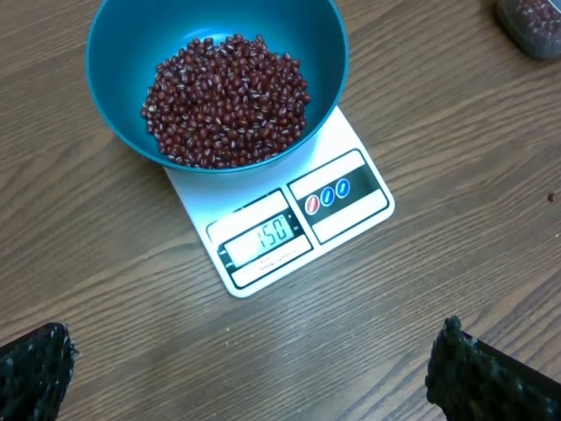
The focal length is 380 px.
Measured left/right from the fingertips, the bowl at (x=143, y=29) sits 3.3in left.
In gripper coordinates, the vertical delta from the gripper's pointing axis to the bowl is 2.7in up.
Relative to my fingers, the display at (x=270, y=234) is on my right.
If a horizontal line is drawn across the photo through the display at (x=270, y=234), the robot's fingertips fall below it.
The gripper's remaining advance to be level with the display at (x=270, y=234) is 7.5in.
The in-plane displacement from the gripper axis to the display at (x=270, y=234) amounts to 0.4in right and 3.0in down.
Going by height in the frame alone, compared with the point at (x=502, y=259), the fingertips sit lower.
